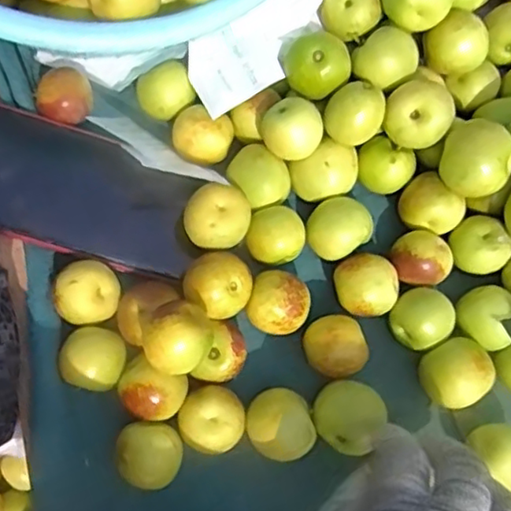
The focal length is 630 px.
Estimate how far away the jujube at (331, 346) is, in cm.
36.0
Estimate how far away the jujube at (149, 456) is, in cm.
34.9
